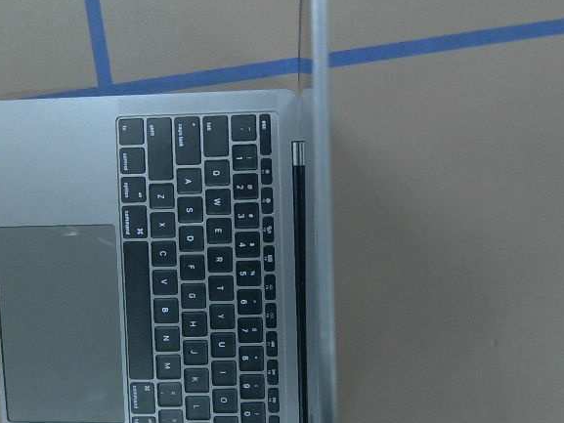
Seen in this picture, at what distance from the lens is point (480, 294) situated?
1.017 ft

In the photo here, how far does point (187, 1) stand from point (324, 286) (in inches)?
9.31

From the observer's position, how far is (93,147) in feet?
1.000

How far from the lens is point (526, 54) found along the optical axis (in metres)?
0.299

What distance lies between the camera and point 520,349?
311 mm

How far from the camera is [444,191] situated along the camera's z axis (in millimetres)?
307

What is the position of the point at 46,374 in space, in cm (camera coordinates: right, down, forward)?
(-16.3, 11.3, 31.3)

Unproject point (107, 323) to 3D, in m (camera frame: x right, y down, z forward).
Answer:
(-0.119, 0.076, 0.309)

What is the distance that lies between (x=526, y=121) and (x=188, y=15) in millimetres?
238

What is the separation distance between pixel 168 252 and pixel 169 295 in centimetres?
2.9

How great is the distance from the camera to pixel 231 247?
0.302 m

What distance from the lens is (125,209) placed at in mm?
304

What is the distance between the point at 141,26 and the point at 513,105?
0.838ft

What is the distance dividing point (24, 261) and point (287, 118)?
0.203 meters

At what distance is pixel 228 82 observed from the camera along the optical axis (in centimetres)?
30.9

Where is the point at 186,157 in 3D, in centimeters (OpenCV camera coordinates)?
(-6.3, -3.6, 30.1)

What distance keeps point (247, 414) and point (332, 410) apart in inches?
7.09

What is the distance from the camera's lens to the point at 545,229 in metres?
0.305
